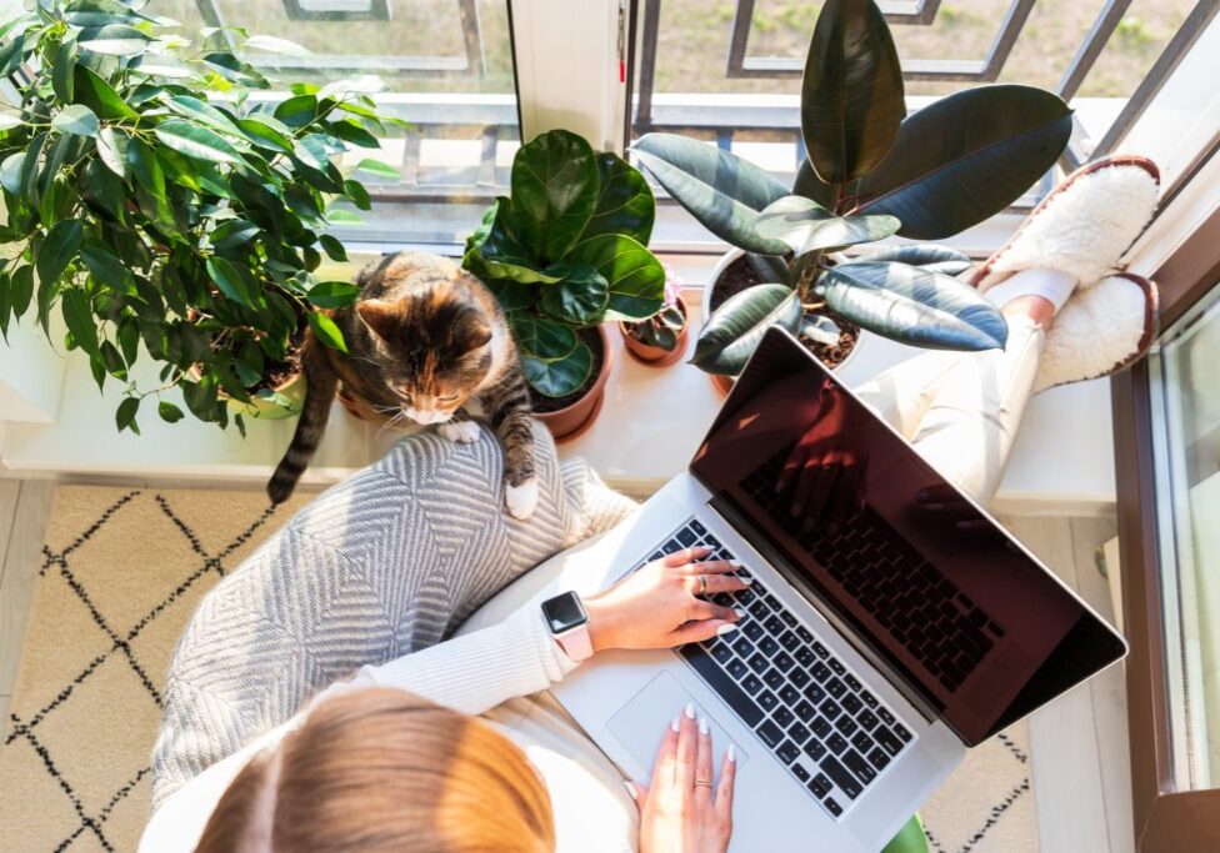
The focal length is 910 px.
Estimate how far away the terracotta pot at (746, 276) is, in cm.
133.2
